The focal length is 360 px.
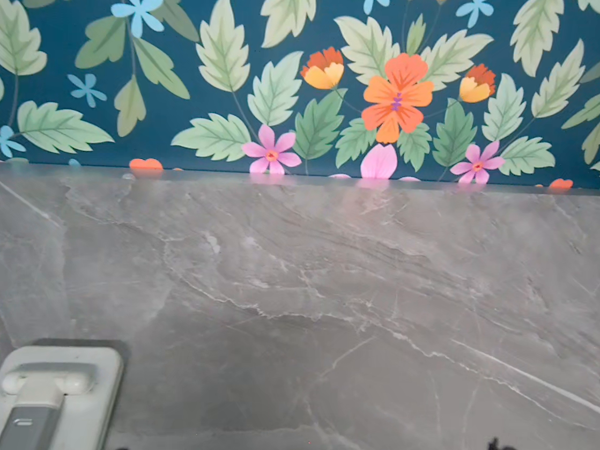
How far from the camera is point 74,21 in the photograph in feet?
1.025

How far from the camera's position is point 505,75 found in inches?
14.43

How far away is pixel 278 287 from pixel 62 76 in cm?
25.6

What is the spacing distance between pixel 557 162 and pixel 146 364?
0.494 m

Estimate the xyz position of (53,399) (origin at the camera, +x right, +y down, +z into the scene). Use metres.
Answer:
(-0.134, 0.090, 0.194)

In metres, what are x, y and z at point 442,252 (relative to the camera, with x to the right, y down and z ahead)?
(0.136, 0.026, 0.335)

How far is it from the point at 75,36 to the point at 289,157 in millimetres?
205

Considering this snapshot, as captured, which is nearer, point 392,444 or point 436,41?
point 392,444

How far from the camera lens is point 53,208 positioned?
323 millimetres

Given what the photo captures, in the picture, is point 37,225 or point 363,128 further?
point 363,128

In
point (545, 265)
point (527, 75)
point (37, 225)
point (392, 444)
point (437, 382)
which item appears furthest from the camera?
point (527, 75)

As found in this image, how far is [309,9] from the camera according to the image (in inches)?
12.60

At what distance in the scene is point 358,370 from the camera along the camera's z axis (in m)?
0.246

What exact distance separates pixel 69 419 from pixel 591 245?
47.3 centimetres

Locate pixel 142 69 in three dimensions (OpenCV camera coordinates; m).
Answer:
(-0.137, -0.125, 0.340)

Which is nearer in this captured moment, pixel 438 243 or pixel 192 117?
pixel 438 243

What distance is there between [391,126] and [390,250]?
135 millimetres

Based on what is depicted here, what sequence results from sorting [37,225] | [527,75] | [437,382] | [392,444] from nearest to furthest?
[392,444] → [437,382] → [37,225] → [527,75]

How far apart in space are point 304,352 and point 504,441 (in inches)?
5.74

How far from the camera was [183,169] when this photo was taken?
1.324 ft

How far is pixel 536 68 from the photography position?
36.5 cm

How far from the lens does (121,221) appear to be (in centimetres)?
32.1

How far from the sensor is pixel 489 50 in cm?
35.1
